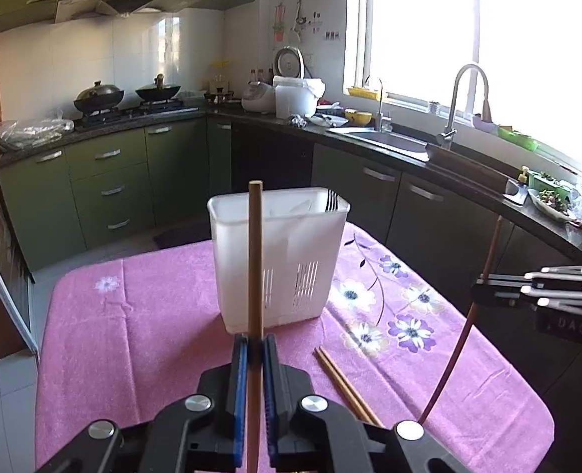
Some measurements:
What's the camera depth reading for the spot at [350, 122], in centimeters? Answer in JSON. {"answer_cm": 142.1}
Is distance camera to the spot at [29, 247] smaller than 90 cm? Answer in JSON. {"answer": false}
How far does the camera sit from the spot at [218, 249], in centimeters? Answer in JSON. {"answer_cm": 29.8}
Range to the spot at [12, 160], in centimeters? Answer in JSON. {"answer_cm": 103.6}
